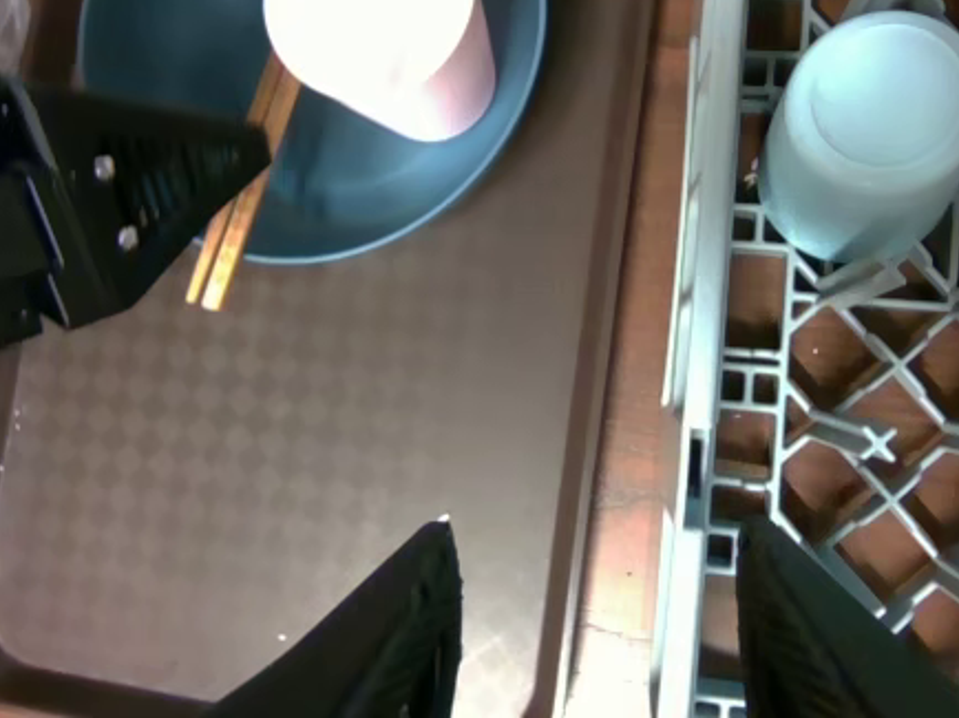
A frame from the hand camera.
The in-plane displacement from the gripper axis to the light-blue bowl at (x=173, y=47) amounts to 19 centimeters left and 5 centimeters up.
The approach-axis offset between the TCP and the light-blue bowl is 28 centimeters.
